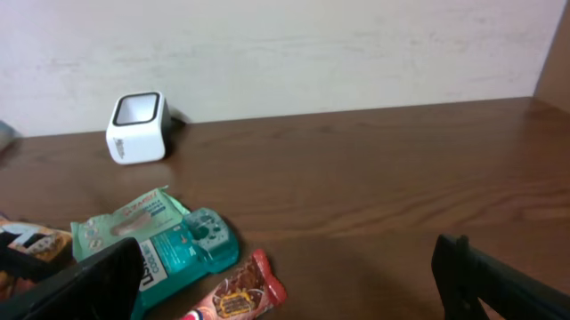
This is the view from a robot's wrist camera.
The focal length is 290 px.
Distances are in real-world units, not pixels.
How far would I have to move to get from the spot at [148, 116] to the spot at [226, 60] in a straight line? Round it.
7 inches
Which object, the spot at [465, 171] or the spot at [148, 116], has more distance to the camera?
the spot at [148, 116]
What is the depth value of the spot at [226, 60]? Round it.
21 inches
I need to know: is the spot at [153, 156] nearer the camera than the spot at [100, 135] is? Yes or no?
yes
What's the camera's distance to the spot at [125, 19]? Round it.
20 inches
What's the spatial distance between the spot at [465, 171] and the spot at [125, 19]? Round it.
24 inches
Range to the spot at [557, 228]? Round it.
12 inches
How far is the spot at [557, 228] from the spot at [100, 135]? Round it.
29 inches
